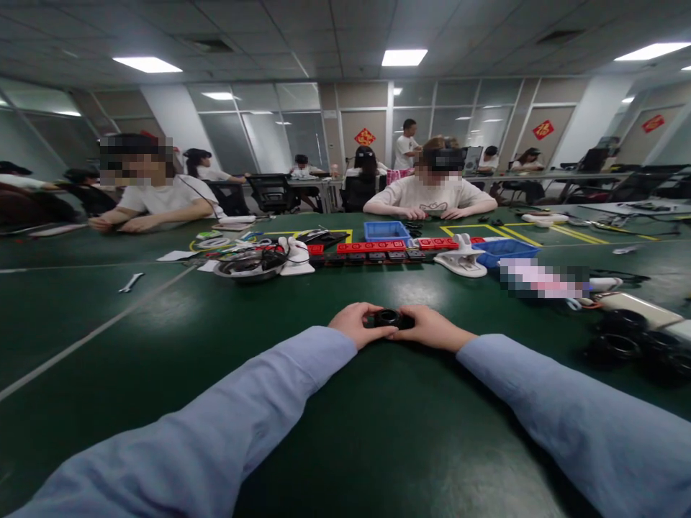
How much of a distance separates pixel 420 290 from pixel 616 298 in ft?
1.163

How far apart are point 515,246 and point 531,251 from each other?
6.9cm

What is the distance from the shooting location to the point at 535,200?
3.425 metres

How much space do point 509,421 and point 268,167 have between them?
7153mm

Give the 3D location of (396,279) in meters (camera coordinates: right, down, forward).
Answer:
(0.126, 0.065, 0.535)

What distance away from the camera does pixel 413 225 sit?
2.875ft

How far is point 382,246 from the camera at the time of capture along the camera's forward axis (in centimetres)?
62.3

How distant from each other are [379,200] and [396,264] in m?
0.684

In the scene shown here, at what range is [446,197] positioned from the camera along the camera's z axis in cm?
113.8

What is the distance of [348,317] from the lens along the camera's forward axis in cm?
33.1

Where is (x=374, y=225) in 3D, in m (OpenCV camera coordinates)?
(0.109, -0.163, 0.820)

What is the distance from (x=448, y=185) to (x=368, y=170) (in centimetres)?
122.6

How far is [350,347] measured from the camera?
0.951 ft

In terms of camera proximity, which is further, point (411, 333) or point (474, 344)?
point (411, 333)

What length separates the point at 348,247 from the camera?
2.084 ft

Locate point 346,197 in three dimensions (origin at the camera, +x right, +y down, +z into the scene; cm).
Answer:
(2.9, -96.8, 269.2)

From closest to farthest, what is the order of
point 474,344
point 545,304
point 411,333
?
point 474,344
point 411,333
point 545,304

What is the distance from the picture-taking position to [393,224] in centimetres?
79.7

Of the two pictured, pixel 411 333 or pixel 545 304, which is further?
pixel 545 304

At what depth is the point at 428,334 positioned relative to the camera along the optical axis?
1.002 ft

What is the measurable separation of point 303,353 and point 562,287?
1.557ft

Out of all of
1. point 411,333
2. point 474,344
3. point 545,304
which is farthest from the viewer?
point 545,304
